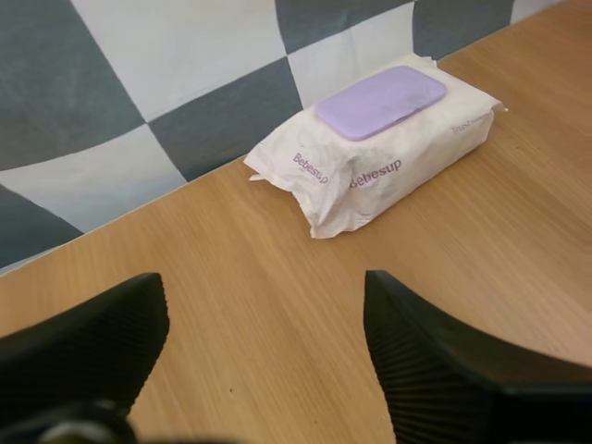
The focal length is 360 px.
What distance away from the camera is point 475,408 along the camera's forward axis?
53 millimetres

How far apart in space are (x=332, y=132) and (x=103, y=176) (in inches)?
9.52

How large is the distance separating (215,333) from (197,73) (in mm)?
240

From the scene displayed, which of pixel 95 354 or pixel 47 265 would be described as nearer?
pixel 95 354

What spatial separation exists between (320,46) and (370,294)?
0.340m

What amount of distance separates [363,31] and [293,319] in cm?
31.2

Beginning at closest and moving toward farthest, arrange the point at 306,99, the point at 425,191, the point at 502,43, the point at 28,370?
the point at 28,370 → the point at 425,191 → the point at 306,99 → the point at 502,43

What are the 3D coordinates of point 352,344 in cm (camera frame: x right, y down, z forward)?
(4.0, 10.0, 28.9)

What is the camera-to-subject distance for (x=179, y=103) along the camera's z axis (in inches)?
13.73

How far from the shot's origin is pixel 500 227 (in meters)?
0.325

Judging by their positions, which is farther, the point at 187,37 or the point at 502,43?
the point at 502,43

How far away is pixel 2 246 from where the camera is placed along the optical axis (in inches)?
15.63

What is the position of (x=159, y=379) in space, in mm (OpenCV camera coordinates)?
(-118, 131, 294)

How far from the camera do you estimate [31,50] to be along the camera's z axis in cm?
27.2

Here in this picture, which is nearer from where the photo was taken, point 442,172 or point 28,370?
point 28,370

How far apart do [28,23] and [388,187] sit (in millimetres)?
304

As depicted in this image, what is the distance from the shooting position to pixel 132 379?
0.097 m

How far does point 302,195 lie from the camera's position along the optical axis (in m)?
0.327

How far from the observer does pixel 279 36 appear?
1.165 feet

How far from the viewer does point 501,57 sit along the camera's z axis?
17.47 inches

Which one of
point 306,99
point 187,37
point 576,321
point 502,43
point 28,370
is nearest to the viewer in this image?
point 28,370

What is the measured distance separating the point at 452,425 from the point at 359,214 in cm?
27.0

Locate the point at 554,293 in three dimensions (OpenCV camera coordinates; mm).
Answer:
(203, 59, 287)
